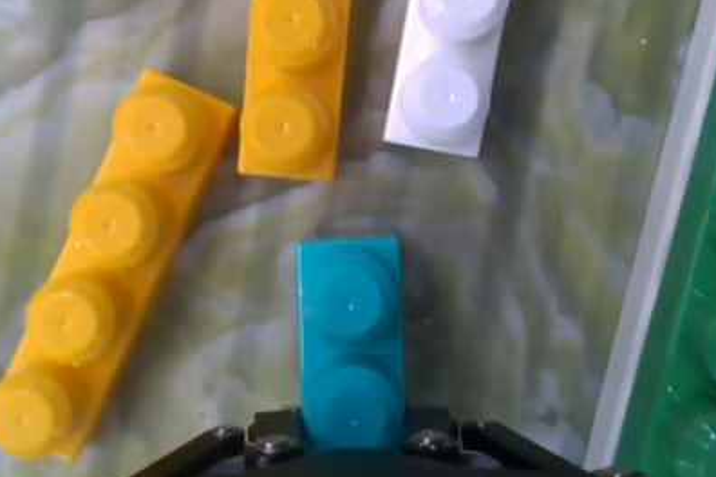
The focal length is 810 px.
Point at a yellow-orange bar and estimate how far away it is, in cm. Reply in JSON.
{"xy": [131, 221], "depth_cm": 24.3}
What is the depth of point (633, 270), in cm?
28.3
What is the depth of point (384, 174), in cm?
28.3
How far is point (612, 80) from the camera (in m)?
0.282
